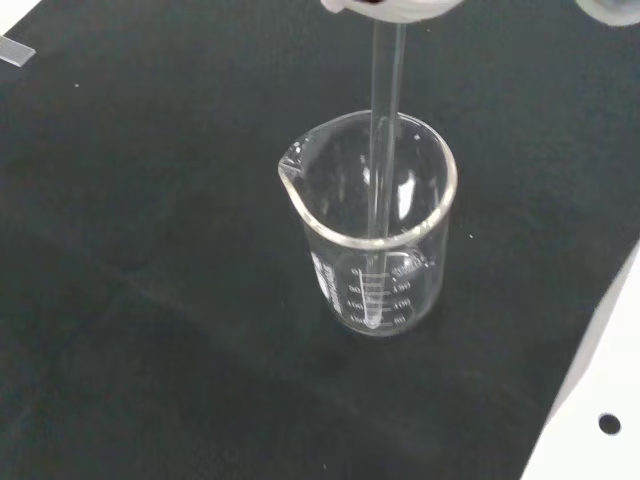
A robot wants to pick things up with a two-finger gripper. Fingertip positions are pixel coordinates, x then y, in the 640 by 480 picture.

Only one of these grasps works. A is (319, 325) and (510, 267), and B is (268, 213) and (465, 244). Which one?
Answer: B

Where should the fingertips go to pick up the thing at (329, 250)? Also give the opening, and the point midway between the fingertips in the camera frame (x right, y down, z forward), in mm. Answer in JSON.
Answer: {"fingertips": [[268, 222], [471, 205]], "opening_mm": 90, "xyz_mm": [20, -12, 271]}

